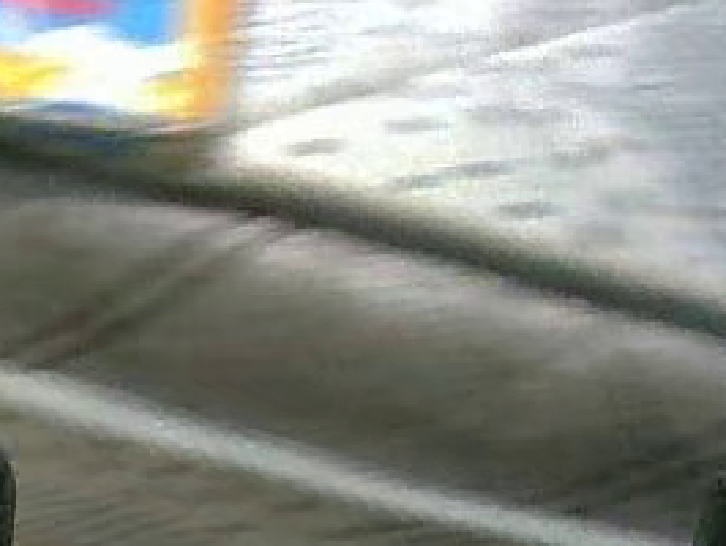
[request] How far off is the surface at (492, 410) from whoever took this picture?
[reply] About 0.274 m from the camera.
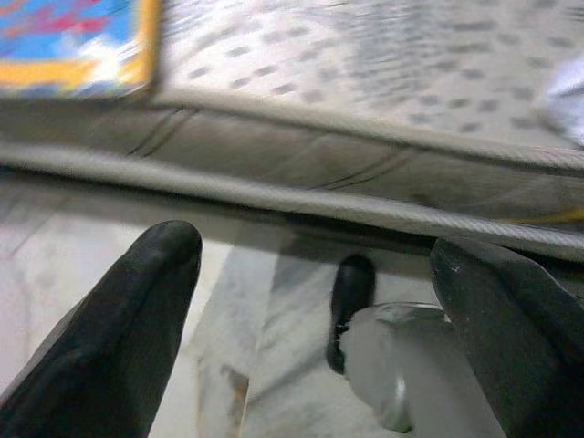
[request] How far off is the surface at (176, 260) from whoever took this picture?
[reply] About 0.083 m from the camera.
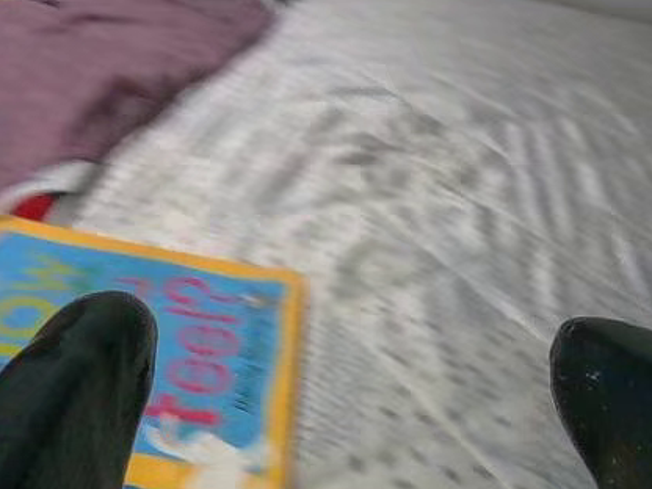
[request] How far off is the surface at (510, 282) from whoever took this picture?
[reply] About 0.421 m from the camera.
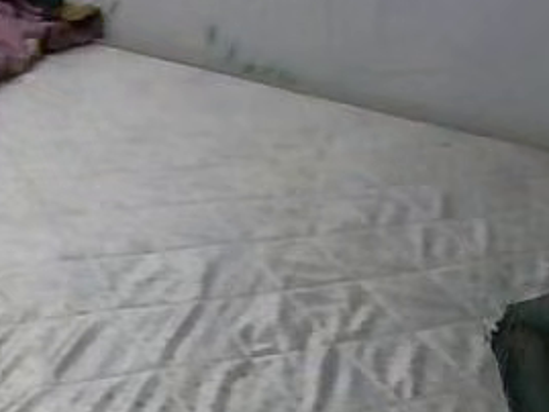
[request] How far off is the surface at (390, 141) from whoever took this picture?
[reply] About 1.290 m from the camera.
